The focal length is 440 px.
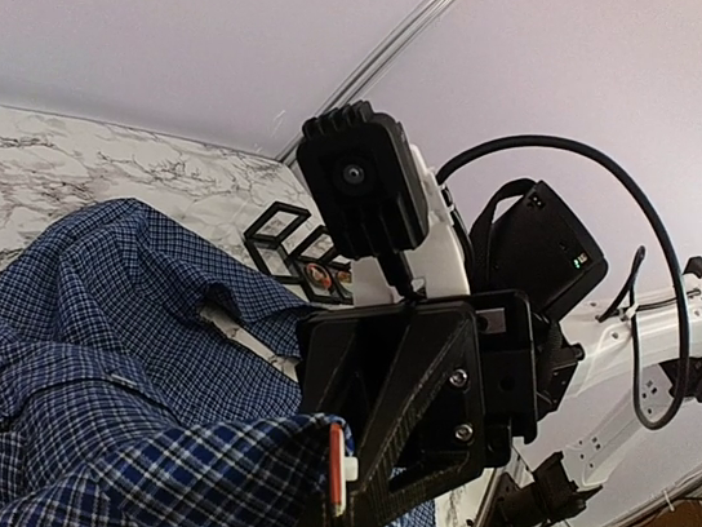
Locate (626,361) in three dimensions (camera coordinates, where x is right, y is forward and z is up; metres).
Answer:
(0.213, 0.284, -0.072)

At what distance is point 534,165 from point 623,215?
17.8 cm

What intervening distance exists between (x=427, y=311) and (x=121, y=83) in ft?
1.832

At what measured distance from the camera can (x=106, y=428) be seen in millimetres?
148

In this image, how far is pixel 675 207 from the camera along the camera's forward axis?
590 mm

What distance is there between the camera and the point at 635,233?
0.626 metres

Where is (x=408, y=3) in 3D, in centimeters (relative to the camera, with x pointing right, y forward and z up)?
(11.5, 74.5, 50.8)

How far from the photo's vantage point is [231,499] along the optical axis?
98 millimetres

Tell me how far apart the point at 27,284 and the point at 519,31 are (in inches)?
33.21

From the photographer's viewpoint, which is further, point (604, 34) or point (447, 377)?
point (604, 34)

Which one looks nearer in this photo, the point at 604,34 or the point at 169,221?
the point at 169,221

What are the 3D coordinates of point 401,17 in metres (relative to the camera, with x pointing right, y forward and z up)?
(0.104, 0.771, 0.489)

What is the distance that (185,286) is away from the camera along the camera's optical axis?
0.378m

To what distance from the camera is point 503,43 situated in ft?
2.363

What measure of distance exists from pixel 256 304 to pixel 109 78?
1.209ft

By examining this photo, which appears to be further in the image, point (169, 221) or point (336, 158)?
point (169, 221)

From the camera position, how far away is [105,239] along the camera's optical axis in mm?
333

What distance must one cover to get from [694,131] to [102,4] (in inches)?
35.27

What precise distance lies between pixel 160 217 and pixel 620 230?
68.5cm

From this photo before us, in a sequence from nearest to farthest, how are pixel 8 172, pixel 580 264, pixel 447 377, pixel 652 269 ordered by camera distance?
pixel 447 377
pixel 580 264
pixel 8 172
pixel 652 269

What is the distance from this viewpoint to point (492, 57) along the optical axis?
0.732m

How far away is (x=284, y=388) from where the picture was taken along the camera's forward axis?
16.41 inches

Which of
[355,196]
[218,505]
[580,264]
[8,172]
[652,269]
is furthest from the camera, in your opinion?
[652,269]
